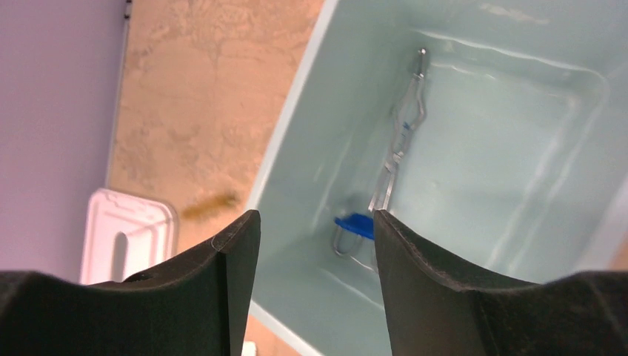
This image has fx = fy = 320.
Where along the depth axis is the spot at pixel column 59, row 129, counting from the camera? Give it in cm. A rough figure will do. Digits only.
55
Please determine how far apart the spot at pixel column 75, row 328 and the spot at pixel column 59, row 129 are. Give it in cm. A rough figure will do. Digits only.
67
Of the spot at pixel column 370, row 107 and the spot at pixel column 75, row 328, is the latter farther from the camera? True or false?
False.
what is distance of the spot at pixel column 332, row 124 to the camera
Give it in cm. A rough figure will do. Digits only.
28
Which is closer: the spot at pixel column 144, row 163, the spot at pixel column 436, row 294?
spot at pixel column 436, row 294
distance the spot at pixel column 105, row 53 and the spot at pixel column 370, row 107
Give it in cm. A rough figure will do. Digits only.
55
Please estimate how far the spot at pixel column 436, row 294 lies from the spot at pixel column 332, row 124. Give it in cm. A rough figure will do. Digits only.
22
Give me the range from the camera to the spot at pixel column 105, row 53. Give it in cm. A rough figure will do. Digits only.
59
